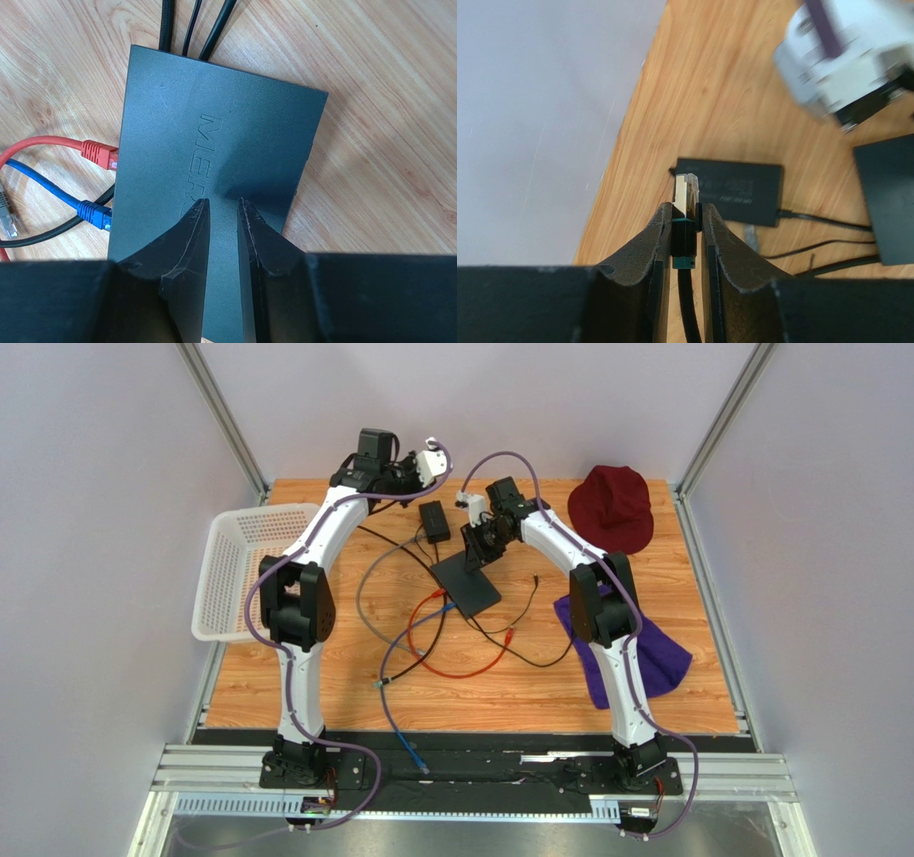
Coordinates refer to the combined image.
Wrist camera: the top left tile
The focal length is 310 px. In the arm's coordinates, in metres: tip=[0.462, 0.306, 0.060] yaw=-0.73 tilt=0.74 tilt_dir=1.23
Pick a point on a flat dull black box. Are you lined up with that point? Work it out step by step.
Flat dull black box: at (223, 121)
Spot straight below the gripper: (229, 199)
Gap right in the image ≈ -0.002 m
Gap up in the image ≈ 0.040 m
Image right, in the arm's axes = (cos(yaw), sin(yaw)) = (cos(-0.73), sin(-0.73)) = (0.745, -0.667)
Image up, in the arm's axes = (-sin(yaw), cos(yaw)) = (0.667, 0.745)
Move = gap right * image right + gap up * image up = -0.002 * (0.745, -0.667) + 0.040 * (0.667, 0.745) = (0.025, 0.031) m
New position = tip + move = (0.462, 0.306) + (0.025, 0.031) = (0.487, 0.337) m
Distance to move = sqrt(0.025^2 + 0.031^2) = 0.040 m
Lined up (within 0.02 m)? 0.040 >= 0.02, so no
